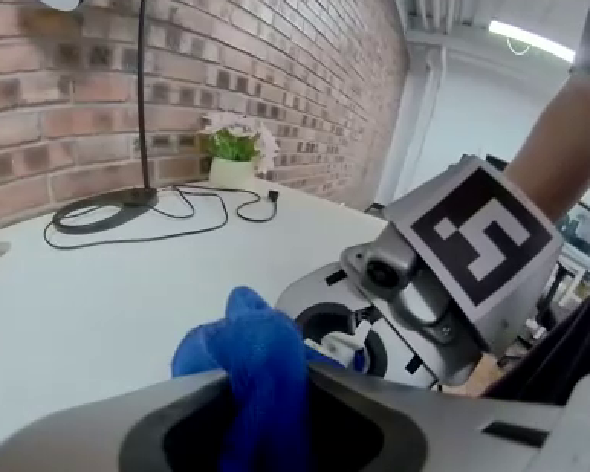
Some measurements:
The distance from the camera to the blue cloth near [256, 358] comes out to 8.6 cm.
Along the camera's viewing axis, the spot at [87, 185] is 35.1 cm out.
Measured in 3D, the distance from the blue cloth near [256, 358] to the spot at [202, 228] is 32.1 cm.
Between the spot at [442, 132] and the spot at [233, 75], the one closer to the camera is the spot at [233, 75].
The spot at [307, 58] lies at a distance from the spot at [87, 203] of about 94.9 cm.
